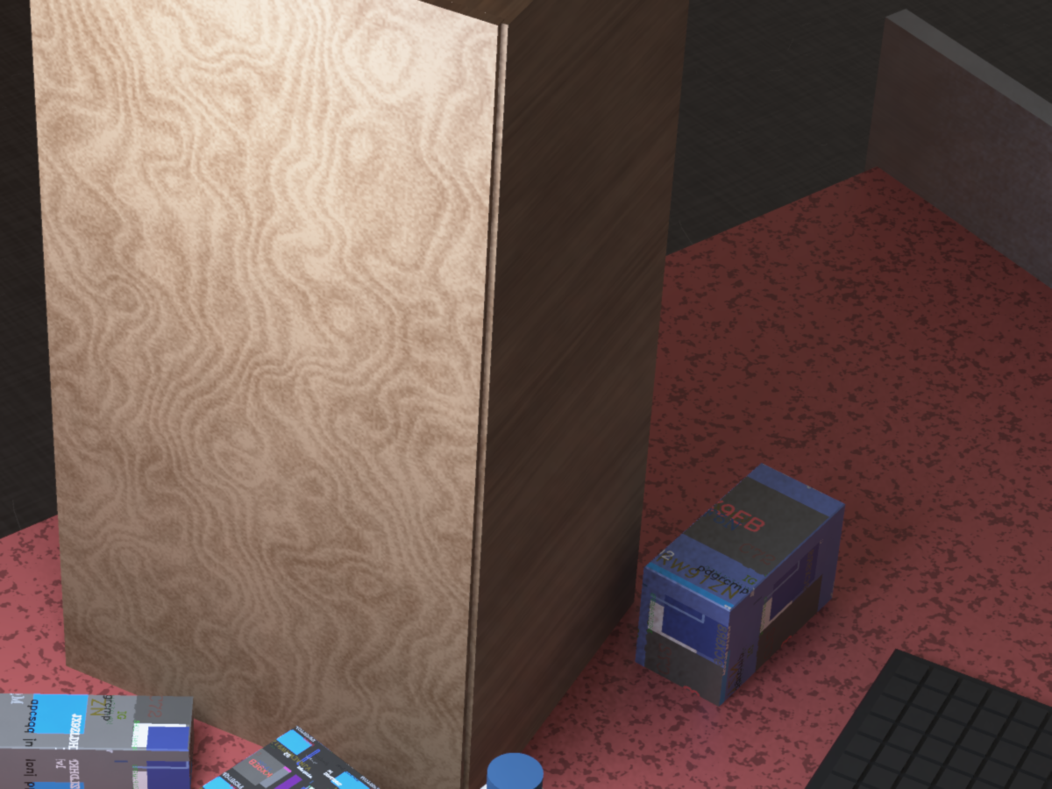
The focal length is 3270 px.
distance from camera to point x=644, y=17? In m, please. Leave out the unit.
Answer:
1.70
Report the depth value at the box near x=738, y=583. In m, please. Leave out the unit.
Answer:
1.93
Say the depth of point x=511, y=520. In m, please. Leave out the unit.
Answer:
1.77
